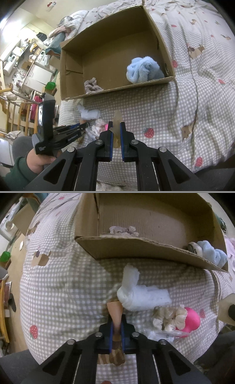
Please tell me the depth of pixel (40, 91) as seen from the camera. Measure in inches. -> 69.9 inches
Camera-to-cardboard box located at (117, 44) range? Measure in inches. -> 9.7 inches
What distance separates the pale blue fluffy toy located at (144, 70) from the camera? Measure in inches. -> 5.2 inches
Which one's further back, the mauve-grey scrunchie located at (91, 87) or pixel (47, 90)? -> pixel (47, 90)
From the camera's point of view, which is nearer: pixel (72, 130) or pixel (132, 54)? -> pixel (72, 130)
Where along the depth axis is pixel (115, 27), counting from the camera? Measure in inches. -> 7.3 inches
